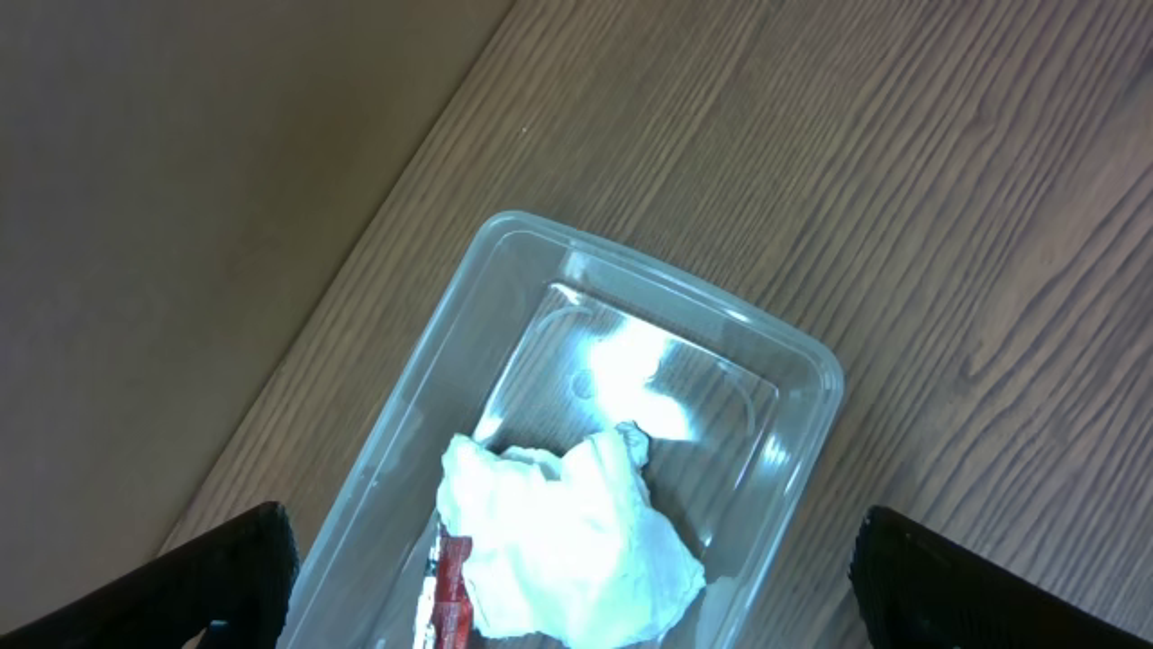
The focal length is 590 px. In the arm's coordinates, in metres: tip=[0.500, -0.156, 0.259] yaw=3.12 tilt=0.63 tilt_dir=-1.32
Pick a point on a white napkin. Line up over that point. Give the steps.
White napkin: pixel (582, 568)
Going straight down, the gripper lands at: (659, 457)
Gap right in the picture ~ -0.040 m
Gap up in the picture ~ -0.057 m
Picture right, in the arm's axes = (cos(yaw), sin(yaw)) = (cos(3.12), sin(3.12)) = (-1.000, 0.022)
Picture up, in the arm's axes = (-sin(yaw), cos(yaw)) = (-0.022, -1.000)
Move = gap right * picture right + gap up * picture up = -0.040 * (-1.000, 0.022) + (-0.057) * (-0.022, -1.000) = (0.041, 0.056) m
Target = tip + move = (0.500, -0.156) + (0.041, 0.056) = (0.541, -0.100) m
Length of the move = sqrt(0.041**2 + 0.056**2) = 0.069 m
Lined up before moving (within 0.02 m)? 0.069 >= 0.02, so no
